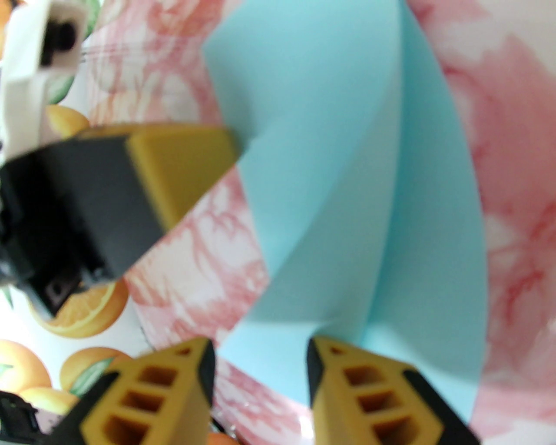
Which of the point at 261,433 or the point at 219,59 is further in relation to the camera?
the point at 261,433

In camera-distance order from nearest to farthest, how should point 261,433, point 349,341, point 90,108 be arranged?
1. point 349,341
2. point 261,433
3. point 90,108

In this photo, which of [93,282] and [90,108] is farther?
[90,108]

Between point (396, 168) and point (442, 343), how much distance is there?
0.060m

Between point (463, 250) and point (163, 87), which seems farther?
point (163, 87)

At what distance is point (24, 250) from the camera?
0.078 m

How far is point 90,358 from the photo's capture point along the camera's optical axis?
1.965ft

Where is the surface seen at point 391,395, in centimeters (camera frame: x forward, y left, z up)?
(5.5, -3.2, -4.5)

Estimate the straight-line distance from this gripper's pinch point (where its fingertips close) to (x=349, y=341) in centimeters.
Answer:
3.6

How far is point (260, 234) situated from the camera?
13.6cm

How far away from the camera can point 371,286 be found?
3.62 inches

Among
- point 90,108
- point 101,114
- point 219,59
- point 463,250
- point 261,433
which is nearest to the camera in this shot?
point 463,250

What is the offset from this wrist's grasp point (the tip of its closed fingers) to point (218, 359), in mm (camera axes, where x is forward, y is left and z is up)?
(152, 43, -86)

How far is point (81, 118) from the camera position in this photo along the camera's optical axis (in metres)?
0.552

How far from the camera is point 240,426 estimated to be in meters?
0.282

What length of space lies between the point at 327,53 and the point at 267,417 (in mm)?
260

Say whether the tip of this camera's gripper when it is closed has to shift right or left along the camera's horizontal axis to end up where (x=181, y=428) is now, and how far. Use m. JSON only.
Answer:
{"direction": "left", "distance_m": 0.021}

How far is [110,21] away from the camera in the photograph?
0.913 ft

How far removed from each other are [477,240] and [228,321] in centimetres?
17.2

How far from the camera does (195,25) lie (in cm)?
13.3

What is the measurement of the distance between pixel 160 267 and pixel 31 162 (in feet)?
0.753

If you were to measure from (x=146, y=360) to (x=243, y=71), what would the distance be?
11.5cm

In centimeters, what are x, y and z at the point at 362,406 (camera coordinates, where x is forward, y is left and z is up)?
(5.9, -2.6, -5.1)

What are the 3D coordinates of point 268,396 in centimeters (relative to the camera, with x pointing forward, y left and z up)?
(18.7, -0.4, -13.9)

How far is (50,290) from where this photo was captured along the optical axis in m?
0.092

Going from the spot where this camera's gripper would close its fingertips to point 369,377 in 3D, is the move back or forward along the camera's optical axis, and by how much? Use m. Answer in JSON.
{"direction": "back", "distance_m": 0.020}

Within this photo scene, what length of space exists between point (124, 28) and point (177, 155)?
0.251m
